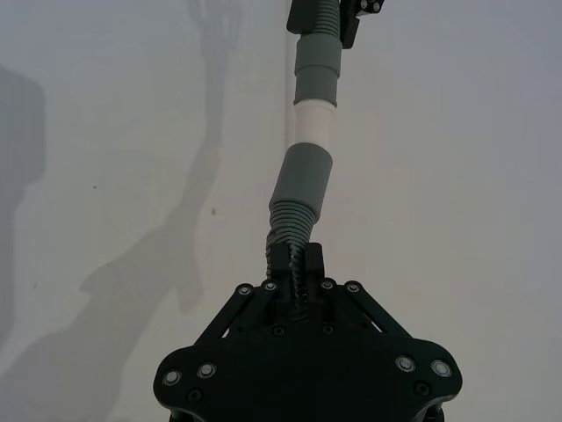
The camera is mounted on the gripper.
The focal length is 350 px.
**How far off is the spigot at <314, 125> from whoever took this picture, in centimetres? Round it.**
19

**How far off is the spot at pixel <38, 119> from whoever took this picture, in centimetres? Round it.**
15

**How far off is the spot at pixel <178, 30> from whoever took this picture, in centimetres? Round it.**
22

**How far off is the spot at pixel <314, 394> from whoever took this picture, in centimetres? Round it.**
9

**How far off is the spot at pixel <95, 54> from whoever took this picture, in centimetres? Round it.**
17

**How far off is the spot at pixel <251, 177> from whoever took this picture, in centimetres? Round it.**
29

